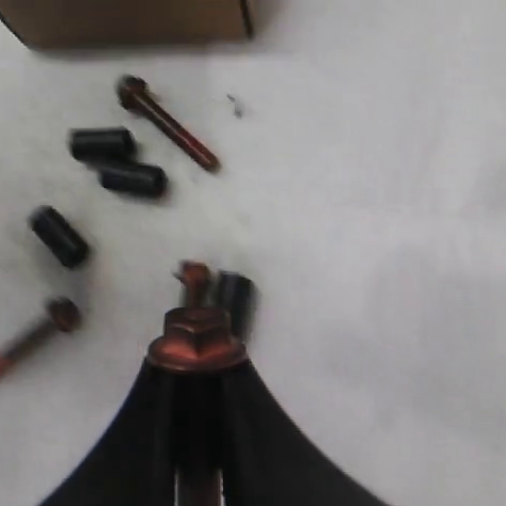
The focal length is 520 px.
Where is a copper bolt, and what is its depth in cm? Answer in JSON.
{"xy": [136, 98], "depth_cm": 26.0}
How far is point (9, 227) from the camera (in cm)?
26.6
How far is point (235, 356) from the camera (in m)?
0.100
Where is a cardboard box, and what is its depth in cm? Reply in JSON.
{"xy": [45, 24], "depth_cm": 27.7}
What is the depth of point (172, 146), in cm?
26.2
